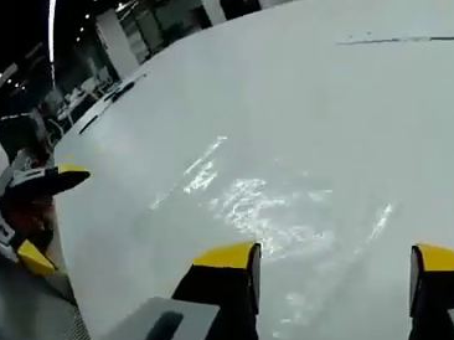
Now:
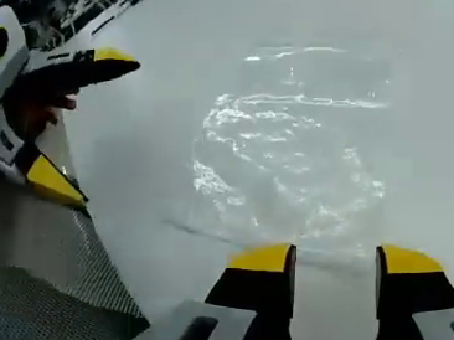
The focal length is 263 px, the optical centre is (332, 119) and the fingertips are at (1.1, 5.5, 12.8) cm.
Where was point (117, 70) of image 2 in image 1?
[76, 179]
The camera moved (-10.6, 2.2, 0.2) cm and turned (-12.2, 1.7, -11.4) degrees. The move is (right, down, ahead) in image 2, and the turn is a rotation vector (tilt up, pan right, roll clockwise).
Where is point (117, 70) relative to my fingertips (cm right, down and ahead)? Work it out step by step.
Match in image 1: (76, 179)
Lens distortion: too large to triangulate
Depth by eye ≈ 19.1 cm
Right of the camera ≈ -21.3 cm
Down from the camera ≈ -4.9 cm
Offset = (right, down, depth) - fingertips = (-21.3, -4.9, 19.1) - (1.1, 5.5, 12.8) = (-22.4, -10.4, 6.3) cm
Would the fingertips close on that exact spot? no
